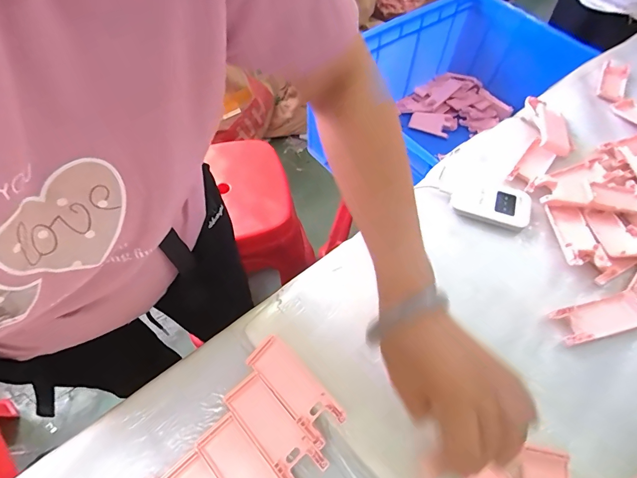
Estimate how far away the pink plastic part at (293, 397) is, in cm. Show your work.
Opposite edges: (268, 337), (339, 422)
Physical size ≈ 10.5 cm
Size in pixels = √((339 − 268)² + (422 − 337)²) = 111 px
Focal length ≈ 380 px
Distance from the camera = focal length × physical size ÷ size in pixels = 380 × 10.5 ÷ 111 = 35.9 cm
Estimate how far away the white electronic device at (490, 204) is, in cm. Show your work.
Opposite edges: (450, 195), (530, 216)
Physical size ≈ 10.6 cm
Size in pixels = √((530 − 450)² + (216 − 195)²) = 83 px
Distance from the camera = focal length × physical size ÷ size in pixels = 380 × 10.6 ÷ 83 = 48.5 cm
